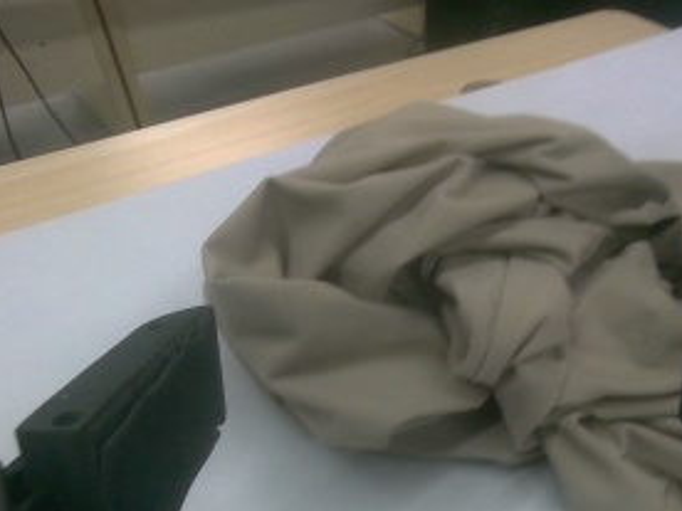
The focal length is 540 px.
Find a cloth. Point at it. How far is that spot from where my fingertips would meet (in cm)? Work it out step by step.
Where the fingertips would meet: at (443, 332), depth ≈ 11.4 cm
Cloth: at (468, 307), depth ≈ 15.5 cm
Forward = object depth − fingertip depth = 15.5 − 11.4 = 4.1 cm
Right of the fingertips ≈ 1.1 cm
Down from the fingertips ≈ -0.4 cm
Total distance = √(forward² + right² + down²) = √(4.1² + 1.1² + (-0.4)²) = 4.3 cm
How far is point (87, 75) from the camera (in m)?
1.219
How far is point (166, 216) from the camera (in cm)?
26.8
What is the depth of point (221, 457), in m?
0.181
